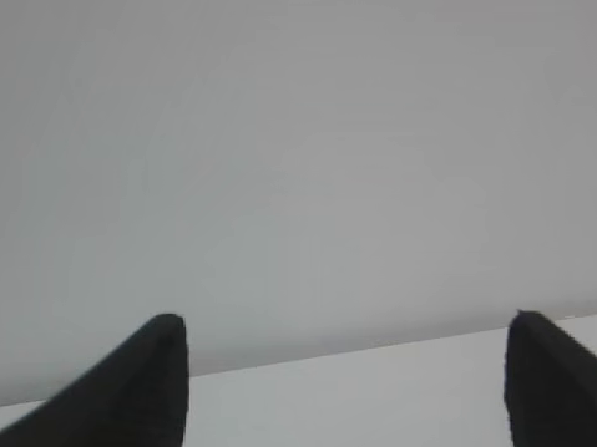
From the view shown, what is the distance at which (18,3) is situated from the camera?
433 millimetres

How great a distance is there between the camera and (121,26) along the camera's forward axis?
1.467 feet

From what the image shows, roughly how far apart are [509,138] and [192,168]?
0.905 ft

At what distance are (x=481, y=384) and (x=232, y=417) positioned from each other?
21.8 cm

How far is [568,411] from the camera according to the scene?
0.09 m

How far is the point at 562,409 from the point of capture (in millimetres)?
92

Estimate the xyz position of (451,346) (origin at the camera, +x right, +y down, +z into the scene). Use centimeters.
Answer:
(14.9, 12.0, 59.6)

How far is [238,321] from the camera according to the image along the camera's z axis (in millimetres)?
589

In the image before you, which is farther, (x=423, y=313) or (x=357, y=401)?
(x=423, y=313)

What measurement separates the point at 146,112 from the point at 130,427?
0.41 meters

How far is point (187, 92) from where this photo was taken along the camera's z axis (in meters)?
0.47

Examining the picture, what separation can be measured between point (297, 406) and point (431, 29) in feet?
1.09

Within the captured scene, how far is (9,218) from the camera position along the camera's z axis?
1.669ft

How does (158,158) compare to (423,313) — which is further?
(423,313)

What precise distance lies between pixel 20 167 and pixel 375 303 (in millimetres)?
336

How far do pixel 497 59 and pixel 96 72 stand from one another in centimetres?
31.6

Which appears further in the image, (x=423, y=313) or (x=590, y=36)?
(x=423, y=313)

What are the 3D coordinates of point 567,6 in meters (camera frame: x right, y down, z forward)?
(0.218, -0.176, 0.481)

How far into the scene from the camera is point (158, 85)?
1.541 ft

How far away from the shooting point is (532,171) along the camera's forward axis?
552mm

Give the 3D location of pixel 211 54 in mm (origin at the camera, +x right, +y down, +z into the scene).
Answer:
(-66, -128, 463)
